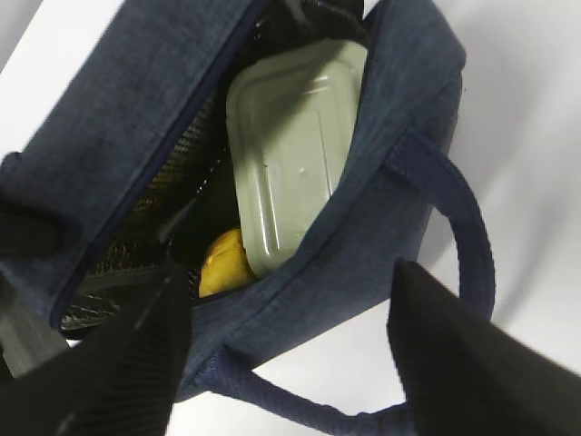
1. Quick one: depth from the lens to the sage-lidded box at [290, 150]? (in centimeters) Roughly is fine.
27 centimeters
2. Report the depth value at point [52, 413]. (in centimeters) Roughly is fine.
6 centimeters
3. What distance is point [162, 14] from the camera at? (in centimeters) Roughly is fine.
19 centimeters
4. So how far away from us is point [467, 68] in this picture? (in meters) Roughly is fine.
0.32 meters
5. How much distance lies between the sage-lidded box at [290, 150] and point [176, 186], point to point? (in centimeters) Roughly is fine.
10 centimeters
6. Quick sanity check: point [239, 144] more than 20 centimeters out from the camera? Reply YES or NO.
YES
